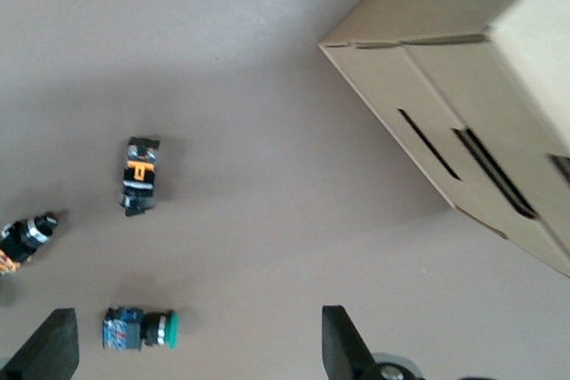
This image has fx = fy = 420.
How far apart are the jaw tips and the green push button near <139, 327>? Round it.
Answer:
Around 12 in, I'd say.
